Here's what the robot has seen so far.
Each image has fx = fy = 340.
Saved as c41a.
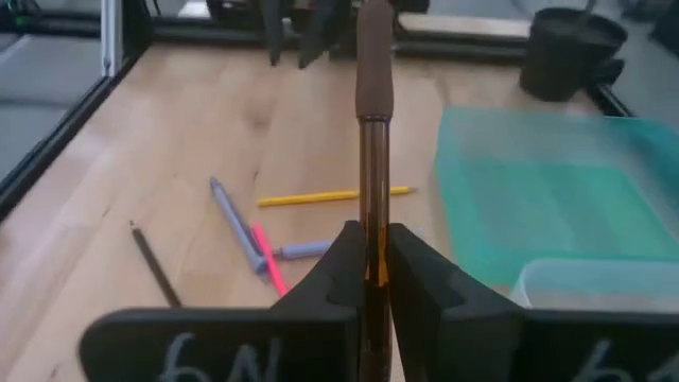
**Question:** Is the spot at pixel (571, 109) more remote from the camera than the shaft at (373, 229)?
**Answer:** yes

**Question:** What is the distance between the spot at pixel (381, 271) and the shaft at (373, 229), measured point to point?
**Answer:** about 1.2 centimeters

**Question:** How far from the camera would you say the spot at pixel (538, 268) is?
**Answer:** about 23.8 centimeters

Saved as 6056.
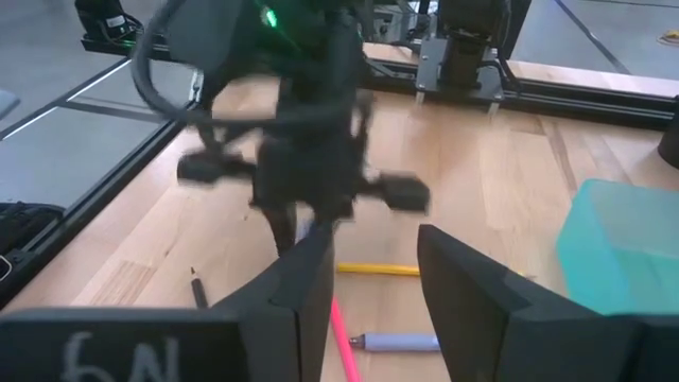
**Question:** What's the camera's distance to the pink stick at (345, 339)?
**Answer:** about 25.5 centimeters

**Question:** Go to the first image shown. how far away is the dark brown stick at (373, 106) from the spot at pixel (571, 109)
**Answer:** about 54.2 centimeters

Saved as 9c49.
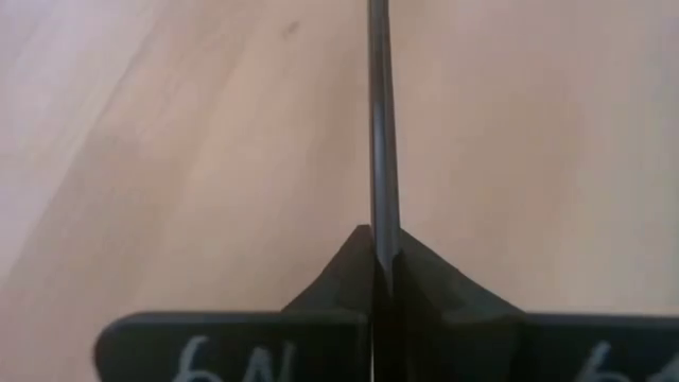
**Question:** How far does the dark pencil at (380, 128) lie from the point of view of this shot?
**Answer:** about 15.2 centimeters

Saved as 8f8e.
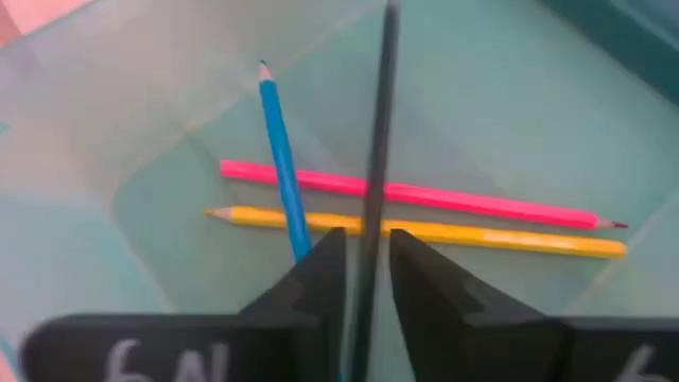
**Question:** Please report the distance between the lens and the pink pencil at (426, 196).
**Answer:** about 13.7 centimeters

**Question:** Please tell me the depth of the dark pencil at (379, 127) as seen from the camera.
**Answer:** about 15.2 centimeters

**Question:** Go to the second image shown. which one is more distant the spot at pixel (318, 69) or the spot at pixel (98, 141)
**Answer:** the spot at pixel (98, 141)

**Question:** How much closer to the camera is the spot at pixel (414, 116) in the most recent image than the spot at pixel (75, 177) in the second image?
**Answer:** 142.4 centimeters

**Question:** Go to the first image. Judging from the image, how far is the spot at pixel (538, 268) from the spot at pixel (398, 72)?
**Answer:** about 41.0 centimeters

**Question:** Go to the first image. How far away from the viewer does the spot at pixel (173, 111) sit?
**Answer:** about 46.3 centimeters

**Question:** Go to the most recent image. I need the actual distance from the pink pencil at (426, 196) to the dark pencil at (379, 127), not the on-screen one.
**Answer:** about 3.8 centimeters

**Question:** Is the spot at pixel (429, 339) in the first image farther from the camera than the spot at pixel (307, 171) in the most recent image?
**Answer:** no

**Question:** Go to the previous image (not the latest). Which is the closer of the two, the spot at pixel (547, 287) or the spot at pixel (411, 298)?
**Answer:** the spot at pixel (411, 298)

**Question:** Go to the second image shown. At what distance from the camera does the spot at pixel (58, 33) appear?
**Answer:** about 290.1 centimeters

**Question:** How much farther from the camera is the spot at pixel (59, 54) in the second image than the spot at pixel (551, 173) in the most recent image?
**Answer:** 244.3 centimeters

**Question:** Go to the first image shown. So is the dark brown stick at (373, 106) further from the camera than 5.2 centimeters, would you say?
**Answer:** yes

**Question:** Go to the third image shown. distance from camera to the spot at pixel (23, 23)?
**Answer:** about 15.0 centimeters

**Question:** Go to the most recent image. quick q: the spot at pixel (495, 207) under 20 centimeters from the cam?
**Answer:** yes

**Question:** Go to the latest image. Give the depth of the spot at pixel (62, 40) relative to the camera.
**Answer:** about 17.1 centimeters

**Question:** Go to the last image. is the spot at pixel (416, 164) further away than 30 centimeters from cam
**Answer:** no

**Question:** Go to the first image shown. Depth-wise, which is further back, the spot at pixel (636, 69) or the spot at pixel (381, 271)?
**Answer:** the spot at pixel (636, 69)

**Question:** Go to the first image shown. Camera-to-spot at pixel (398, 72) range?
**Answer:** about 56.2 centimeters

